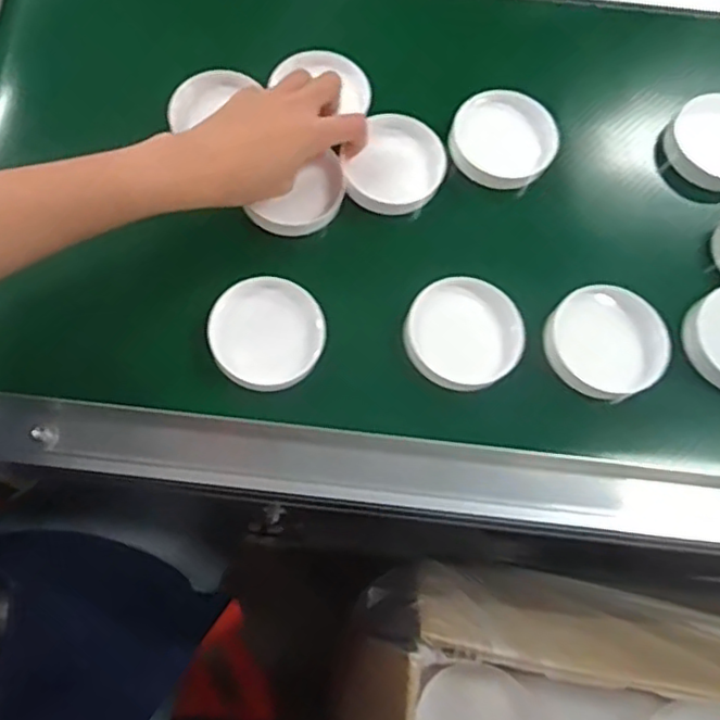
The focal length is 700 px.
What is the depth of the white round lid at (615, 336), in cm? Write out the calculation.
Edge pixels: (542, 341), (671, 341)
Real size ≈ 8.9 cm
Apparent size = 671 − 542 = 129 px
Depth = focal length × real size ÷ apparent size = 700 × 8.9 ÷ 129 = 48.3 cm
